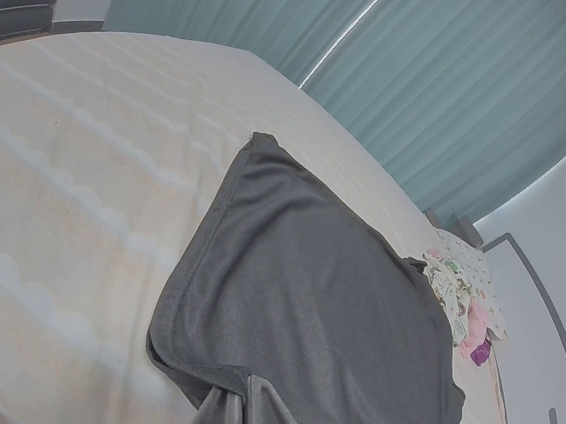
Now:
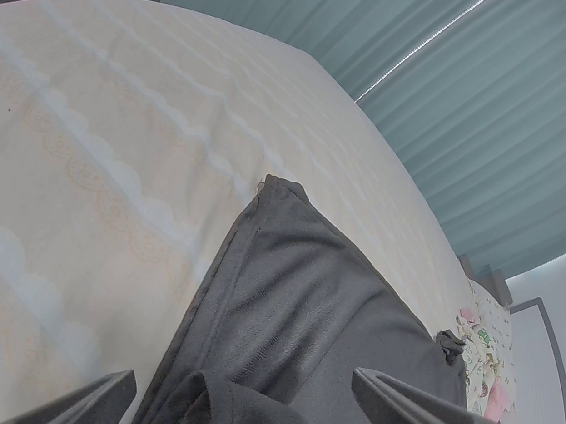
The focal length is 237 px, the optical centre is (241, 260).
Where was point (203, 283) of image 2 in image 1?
[205, 211]
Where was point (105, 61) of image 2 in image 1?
[103, 87]
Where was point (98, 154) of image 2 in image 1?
[124, 146]
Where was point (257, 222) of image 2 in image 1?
[236, 174]
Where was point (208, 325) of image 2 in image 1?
[213, 231]
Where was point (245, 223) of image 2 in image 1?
[228, 176]
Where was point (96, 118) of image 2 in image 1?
[114, 125]
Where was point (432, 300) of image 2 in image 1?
[391, 237]
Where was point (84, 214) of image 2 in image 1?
[127, 177]
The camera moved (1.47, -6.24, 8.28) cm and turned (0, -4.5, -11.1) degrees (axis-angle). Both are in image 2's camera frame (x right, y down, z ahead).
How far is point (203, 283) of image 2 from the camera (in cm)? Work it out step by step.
In image 1: (205, 211)
Lens distortion: small
Corrected for the turn = (205, 211) rotated by (0, 4.5, 11.1) degrees = (234, 207)
Disparity in y = 207 - 283 = -76 px
Pixels from centre = 207 - 260 = -53 px
Depth = (focal length × move down - pixels from centre × move ahead) / disparity = (237 × (-6.24) - (-53) × 8.28) / (-76) = (-1478.88 - (-438.84)) / (-76) = -1040.04 / (-76) = 13.7 cm
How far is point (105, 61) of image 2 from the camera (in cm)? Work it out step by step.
In image 1: (103, 87)
Lens distortion: too large to triangulate
Depth ≈ 15.6 cm
